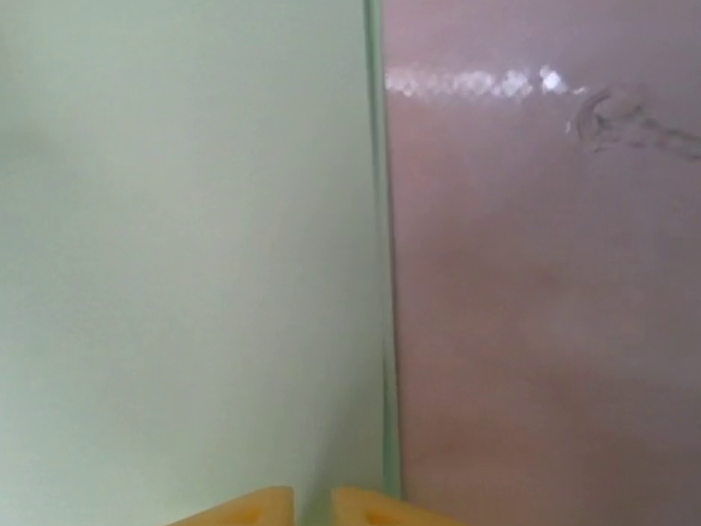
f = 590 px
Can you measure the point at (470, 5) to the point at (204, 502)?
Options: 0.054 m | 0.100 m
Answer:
0.100 m
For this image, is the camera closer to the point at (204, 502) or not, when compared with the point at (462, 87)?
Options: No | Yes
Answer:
No
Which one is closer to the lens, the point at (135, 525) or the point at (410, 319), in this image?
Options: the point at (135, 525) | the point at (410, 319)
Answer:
the point at (410, 319)
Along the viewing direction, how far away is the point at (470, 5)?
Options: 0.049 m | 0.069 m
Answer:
0.069 m
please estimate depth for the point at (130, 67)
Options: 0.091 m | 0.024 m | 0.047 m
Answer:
0.091 m
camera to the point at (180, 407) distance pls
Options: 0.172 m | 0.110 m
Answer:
0.110 m
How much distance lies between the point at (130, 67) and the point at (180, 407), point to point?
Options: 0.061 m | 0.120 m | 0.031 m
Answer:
0.061 m
